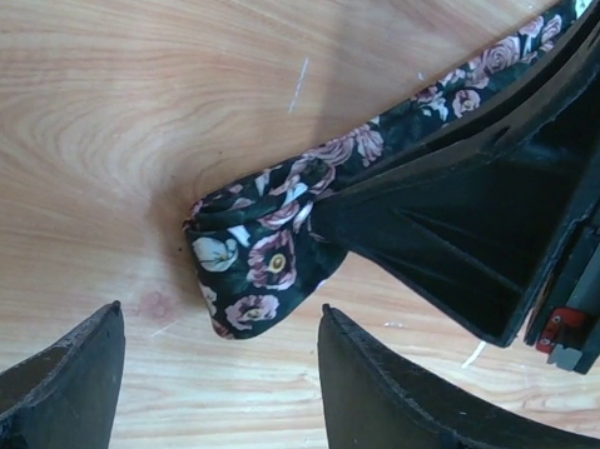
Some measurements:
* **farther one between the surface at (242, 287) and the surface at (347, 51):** surface at (347, 51)
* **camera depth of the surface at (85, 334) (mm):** 111
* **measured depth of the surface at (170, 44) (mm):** 187
